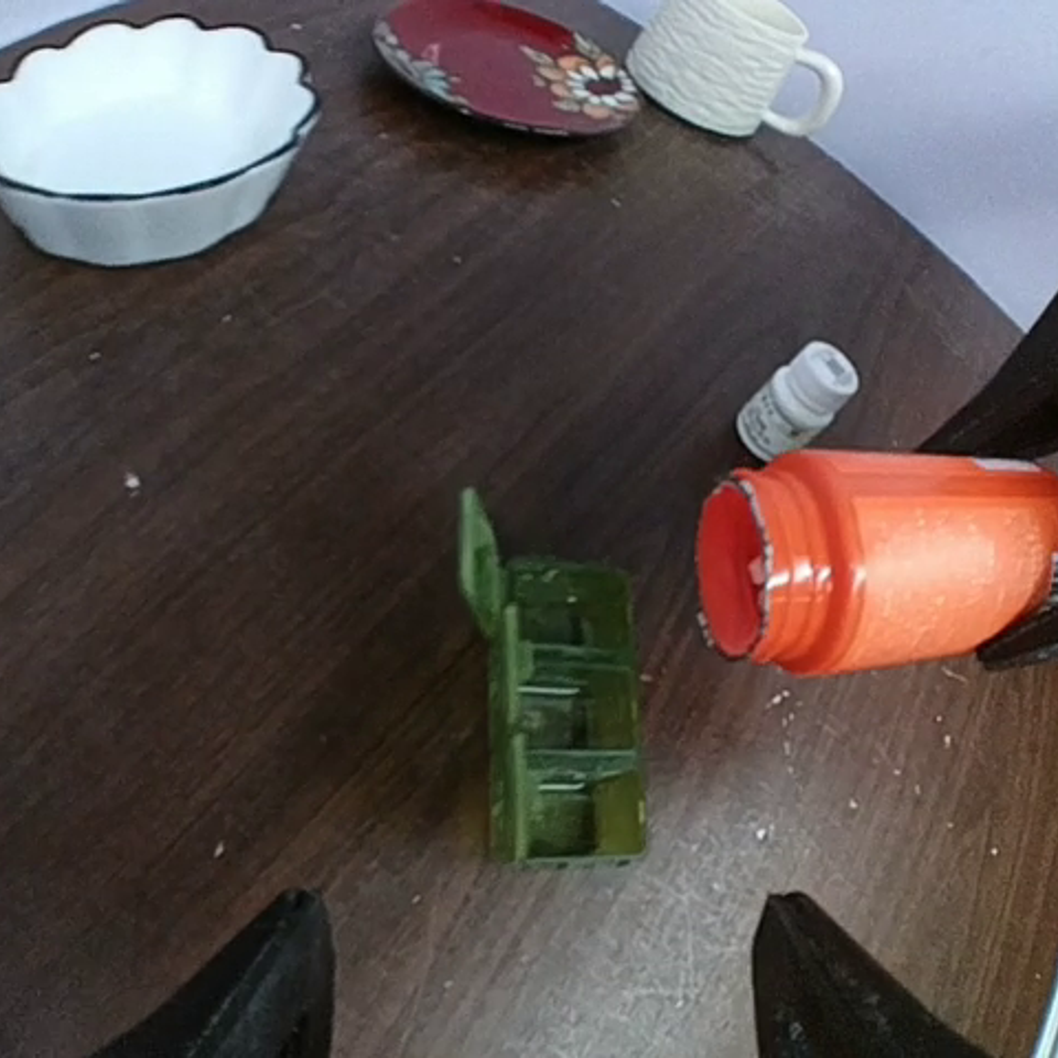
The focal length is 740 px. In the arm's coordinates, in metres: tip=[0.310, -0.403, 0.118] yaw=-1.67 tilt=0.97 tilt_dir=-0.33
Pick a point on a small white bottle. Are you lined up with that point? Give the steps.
Small white bottle: pixel (805, 395)
Going straight down, the gripper lands at: (419, 931)
Error right in the picture ≈ 0.124 m
Error up in the picture ≈ 0.184 m
Picture right, in the arm's axes = (cos(yaw), sin(yaw)) = (cos(-1.67), sin(-1.67)) = (-0.099, -0.995)
Picture up, in the arm's axes = (-sin(yaw), cos(yaw)) = (0.995, -0.099)
Move = error right * picture right + error up * picture up = 0.124 * (-0.099, -0.995) + 0.184 * (0.995, -0.099) = (0.171, -0.142) m
New position = tip + move = (0.310, -0.403) + (0.171, -0.142) = (0.481, -0.545) m
Distance to move = sqrt(0.171^2 + (-0.142)^2) = 0.222 m
Lined up (within 0.02 m)? 0.222 >= 0.02, so no
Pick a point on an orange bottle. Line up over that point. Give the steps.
Orange bottle: pixel (843, 560)
Going straight down, the gripper lands at: (419, 931)
Error right in the picture ≈ 0.065 m
Error up in the picture ≈ 0.072 m
Picture right, in the arm's axes = (cos(yaw), sin(yaw)) = (cos(-1.67), sin(-1.67)) = (-0.099, -0.995)
Picture up, in the arm's axes = (-sin(yaw), cos(yaw)) = (0.995, -0.099)
Move = error right * picture right + error up * picture up = 0.065 * (-0.099, -0.995) + 0.072 * (0.995, -0.099) = (0.065, -0.072) m
New position = tip + move = (0.310, -0.403) + (0.065, -0.072) = (0.375, -0.475) m
Distance to move = sqrt(0.065^2 + (-0.072)^2) = 0.097 m
Lined up before the move (within 0.02 m)? 0.097 >= 0.02, so no
